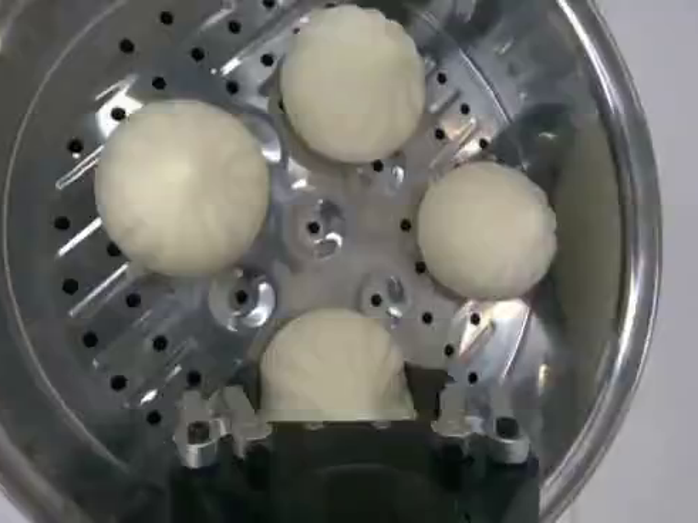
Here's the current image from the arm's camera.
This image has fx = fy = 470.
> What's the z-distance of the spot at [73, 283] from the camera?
19.8 cm
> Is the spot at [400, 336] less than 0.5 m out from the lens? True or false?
true
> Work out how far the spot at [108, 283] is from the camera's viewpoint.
20.0 cm
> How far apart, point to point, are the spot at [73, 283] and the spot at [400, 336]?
16.3 cm
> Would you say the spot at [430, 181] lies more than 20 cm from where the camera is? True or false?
true
